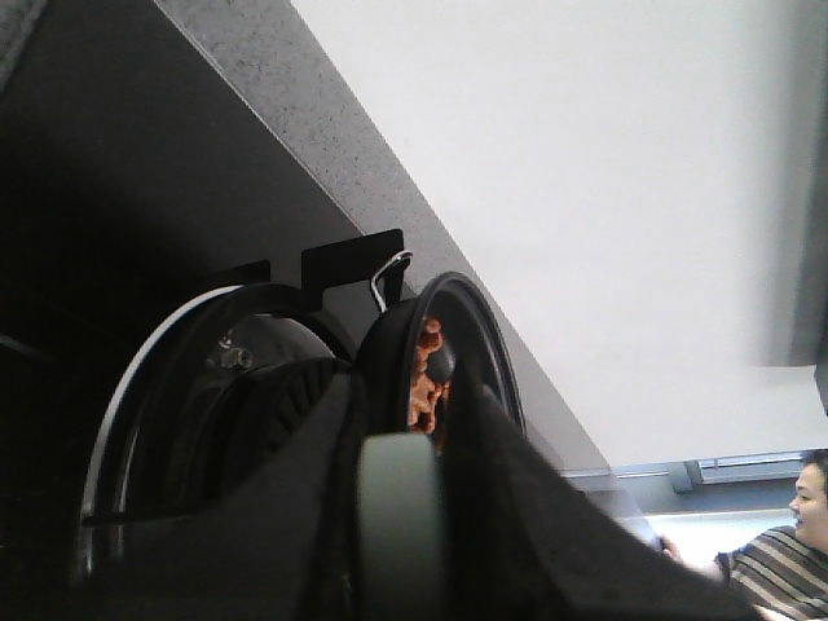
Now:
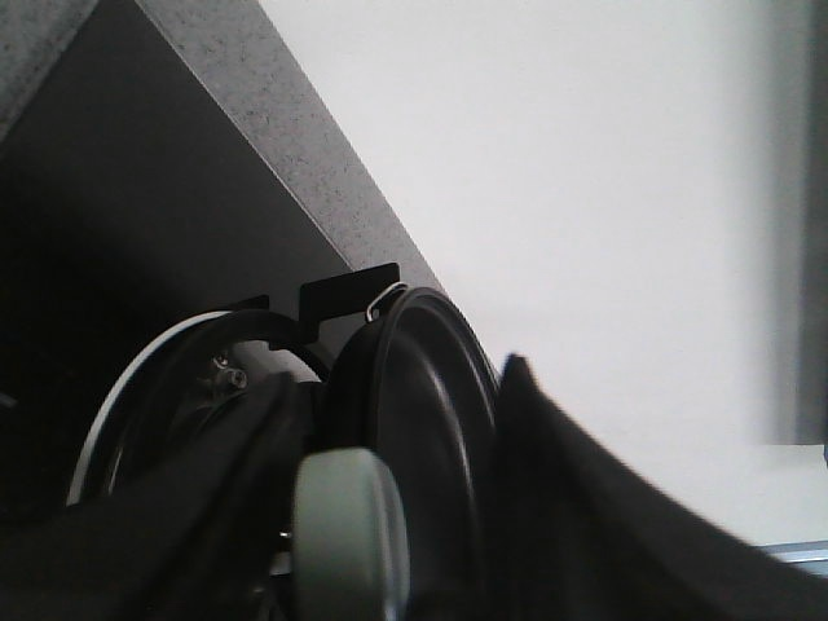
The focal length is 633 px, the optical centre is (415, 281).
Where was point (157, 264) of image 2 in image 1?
[154, 243]
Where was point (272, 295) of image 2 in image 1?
[273, 260]
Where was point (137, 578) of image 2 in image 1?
on the gripper
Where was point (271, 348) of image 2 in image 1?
[273, 317]
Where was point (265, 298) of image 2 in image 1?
[266, 263]
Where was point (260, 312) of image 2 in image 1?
[265, 285]
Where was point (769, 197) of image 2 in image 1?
[782, 132]
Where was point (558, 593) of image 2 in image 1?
on the gripper
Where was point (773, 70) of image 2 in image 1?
out of view
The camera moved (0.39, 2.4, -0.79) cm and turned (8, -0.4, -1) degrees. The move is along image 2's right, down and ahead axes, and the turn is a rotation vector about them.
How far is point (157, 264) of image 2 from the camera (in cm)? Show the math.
Same point in image 1: (154, 243)
Lens distortion: small
With the camera's turn undone = (154, 243) rotated by (-8, 0.4, 1) degrees = (159, 327)
Shift in y = 327 - 264 = 63 px
Pixels from centre = 327 - 281 = 46 px
Depth = (focal length * move down - pixels from centre * move ahead) / shift = (633 * 2.4 - 46 * (-0.79)) / 63 = (1519.2 - (-36.34)) / 63 = 1555.54 / 63 = 24.7 cm
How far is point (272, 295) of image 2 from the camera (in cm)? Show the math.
Same point in image 1: (273, 260)
Lens distortion: small
With the camera's turn undone = (273, 260) rotated by (-8, 0.4, 1) degrees = (277, 346)
Shift in y = 346 - 295 = 51 px
Pixels from centre = 346 - 281 = 65 px
Depth = (focal length * move down - pixels from centre * move ahead) / shift = (633 * 2.4 - 65 * (-0.79)) / 51 = (1519.2 - (-51.35)) / 51 = 1570.55 / 51 = 30.8 cm
